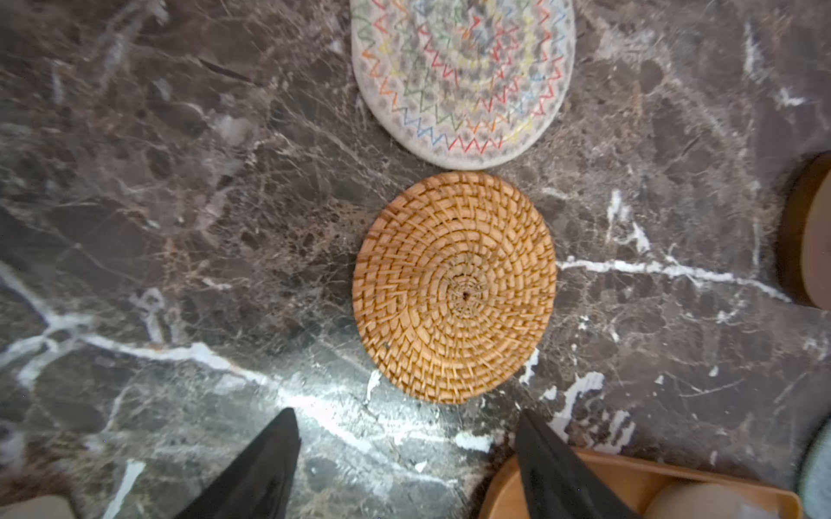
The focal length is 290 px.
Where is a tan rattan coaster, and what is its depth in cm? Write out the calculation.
Pixel: (457, 269)
Endpoints: (451, 403), (456, 172)
Size in pixels = √((456 − 451)² + (403 − 172)²) = 231 px
Physical size ≈ 10.6 cm
Distance = focal length × physical size ÷ size in pixels = 290 × 10.6 ÷ 231 = 13.3 cm
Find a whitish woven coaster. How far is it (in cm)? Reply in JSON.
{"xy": [463, 67], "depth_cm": 12.5}
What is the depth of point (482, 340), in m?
0.147
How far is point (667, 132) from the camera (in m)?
0.165
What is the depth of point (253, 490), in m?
0.066
